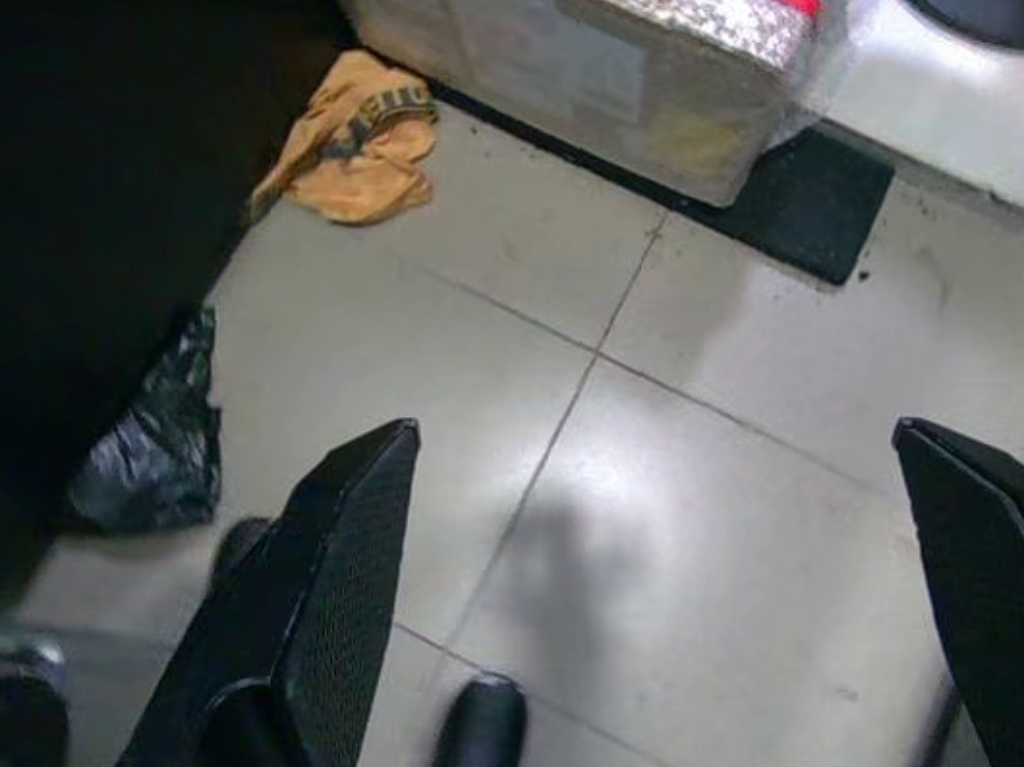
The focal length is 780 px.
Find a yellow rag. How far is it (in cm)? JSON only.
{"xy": [350, 157], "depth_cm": 72.9}
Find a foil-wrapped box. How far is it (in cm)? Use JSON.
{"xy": [611, 24], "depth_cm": 51.1}
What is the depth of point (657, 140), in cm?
62.3
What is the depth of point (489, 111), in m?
0.75
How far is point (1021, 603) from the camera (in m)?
0.08
